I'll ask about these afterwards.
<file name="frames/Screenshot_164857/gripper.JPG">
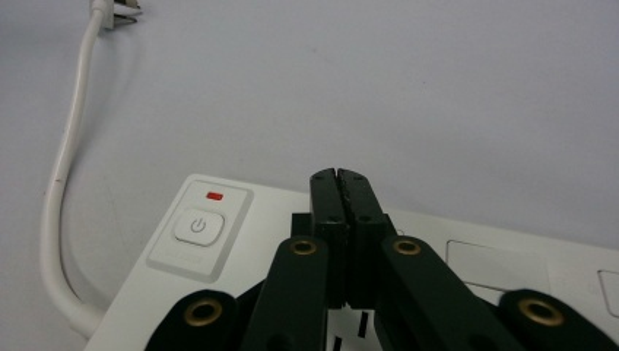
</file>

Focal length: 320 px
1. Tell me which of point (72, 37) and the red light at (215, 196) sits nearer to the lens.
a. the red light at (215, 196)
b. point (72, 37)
a.
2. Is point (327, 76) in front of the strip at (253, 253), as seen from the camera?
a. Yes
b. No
b.
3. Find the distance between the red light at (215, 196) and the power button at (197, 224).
13 mm
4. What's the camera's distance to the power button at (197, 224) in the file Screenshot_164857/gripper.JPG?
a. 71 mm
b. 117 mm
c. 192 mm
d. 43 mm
b.
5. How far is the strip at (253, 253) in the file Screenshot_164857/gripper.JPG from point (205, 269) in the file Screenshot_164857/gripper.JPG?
17 mm
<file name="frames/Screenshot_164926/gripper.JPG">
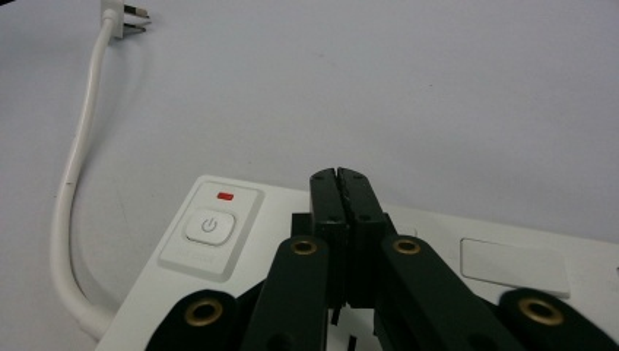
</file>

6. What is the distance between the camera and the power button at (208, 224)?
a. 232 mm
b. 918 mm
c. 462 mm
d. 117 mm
d.
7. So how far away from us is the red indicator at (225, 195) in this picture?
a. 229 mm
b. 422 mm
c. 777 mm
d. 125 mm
d.
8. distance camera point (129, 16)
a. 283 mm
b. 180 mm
a.
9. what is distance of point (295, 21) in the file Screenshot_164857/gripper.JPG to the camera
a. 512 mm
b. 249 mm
b.
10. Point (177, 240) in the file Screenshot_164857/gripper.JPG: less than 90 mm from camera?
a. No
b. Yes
a.
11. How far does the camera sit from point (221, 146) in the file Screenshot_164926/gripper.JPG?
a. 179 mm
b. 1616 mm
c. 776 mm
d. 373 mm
a.
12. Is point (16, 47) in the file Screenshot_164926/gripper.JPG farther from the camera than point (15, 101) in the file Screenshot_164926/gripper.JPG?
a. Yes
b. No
a.
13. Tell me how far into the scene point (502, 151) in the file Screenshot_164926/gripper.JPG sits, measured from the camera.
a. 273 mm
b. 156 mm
b.
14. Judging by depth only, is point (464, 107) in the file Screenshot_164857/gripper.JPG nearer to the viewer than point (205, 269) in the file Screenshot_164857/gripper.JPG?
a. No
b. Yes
a.
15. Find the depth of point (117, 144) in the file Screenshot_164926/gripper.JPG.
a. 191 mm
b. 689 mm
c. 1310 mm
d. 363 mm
a.
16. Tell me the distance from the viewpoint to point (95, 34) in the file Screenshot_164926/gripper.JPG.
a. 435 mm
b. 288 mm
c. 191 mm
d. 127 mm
b.
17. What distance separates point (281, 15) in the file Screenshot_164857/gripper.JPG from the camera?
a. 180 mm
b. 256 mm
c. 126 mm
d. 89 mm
b.
